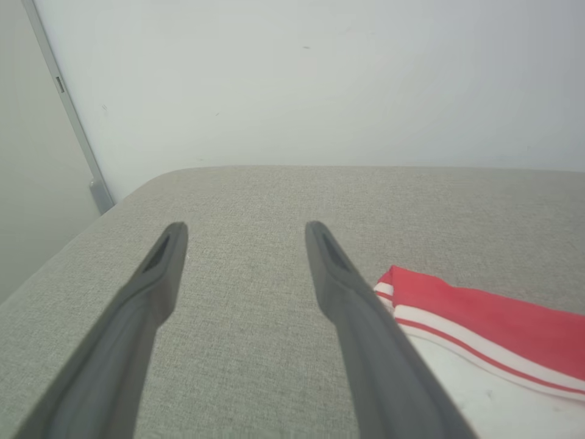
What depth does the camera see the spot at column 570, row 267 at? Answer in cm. approx. 25.9 cm
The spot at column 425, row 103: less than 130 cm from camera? yes
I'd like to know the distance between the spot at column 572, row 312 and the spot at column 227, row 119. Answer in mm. approx. 635 mm
